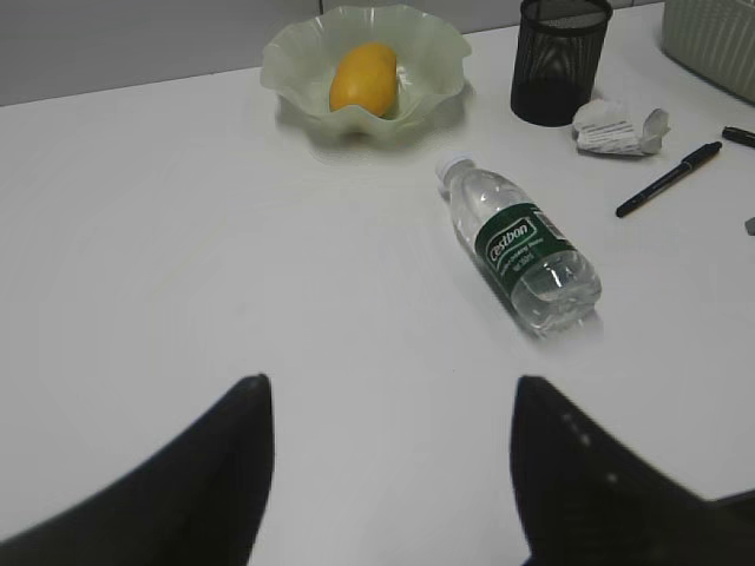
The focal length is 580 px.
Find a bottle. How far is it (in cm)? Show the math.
Pixel: (549, 282)
Edge pixels: (481, 260), (544, 214)
Apparent size = sqrt((544 - 481)^2 + (260 - 214)^2) = 78 px
True size: about 5.6 cm
Depth = focal length * true size / apparent size = 580 * 5.6 / 78 = 41.6 cm
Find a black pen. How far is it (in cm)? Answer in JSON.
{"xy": [709, 150], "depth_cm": 52.9}
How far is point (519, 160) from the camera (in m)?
0.548
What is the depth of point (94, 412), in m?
0.396
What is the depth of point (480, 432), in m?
0.371
